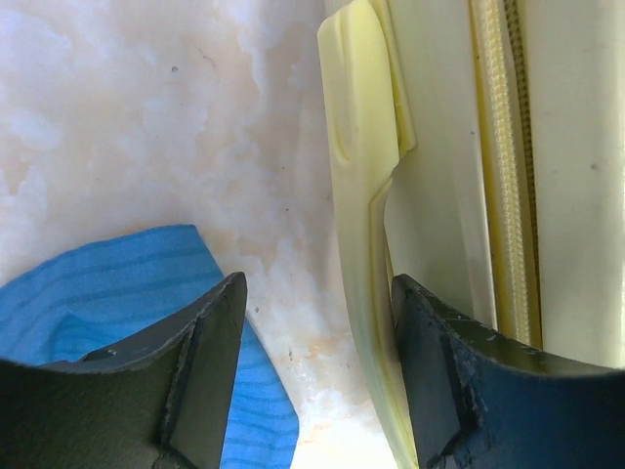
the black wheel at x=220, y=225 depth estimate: black wheel not visible
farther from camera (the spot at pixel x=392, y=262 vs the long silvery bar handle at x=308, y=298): long silvery bar handle not found
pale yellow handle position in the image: x=363, y=195
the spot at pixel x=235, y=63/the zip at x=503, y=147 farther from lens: the spot at pixel x=235, y=63
